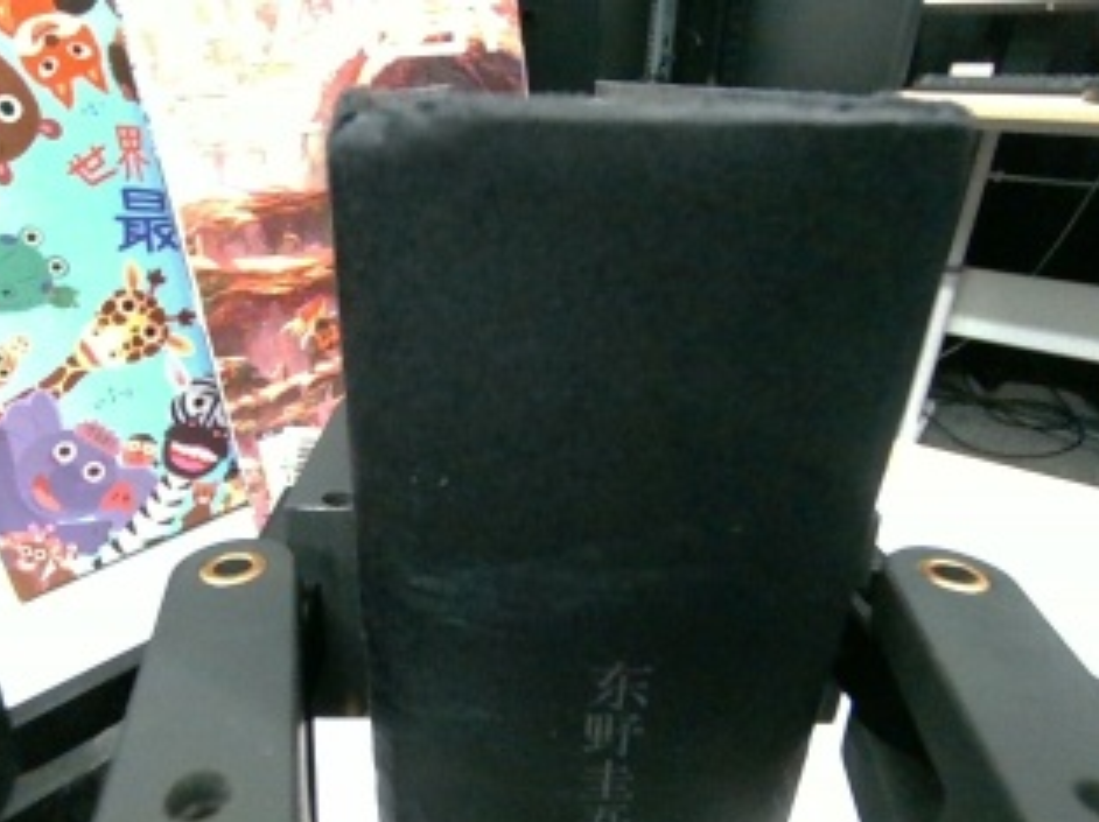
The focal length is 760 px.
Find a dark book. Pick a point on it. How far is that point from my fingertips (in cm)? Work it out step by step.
Where the fingertips would meet: pixel (545, 464), depth ≈ 11.2 cm
Dark book: pixel (638, 267), depth ≈ 5.5 cm
Ahead = object depth − fingertip depth = 5.5 − 11.2 = -5.7 cm
Right of the fingertips ≈ 0.2 cm
Down from the fingertips ≈ -1.8 cm
Total distance = √(ahead² + right² + down²) = √((-5.7)² + 0.2² + (-1.8)²) = 6.0 cm
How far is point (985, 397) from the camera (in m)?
1.911
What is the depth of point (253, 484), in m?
0.328
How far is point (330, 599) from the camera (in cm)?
8.1
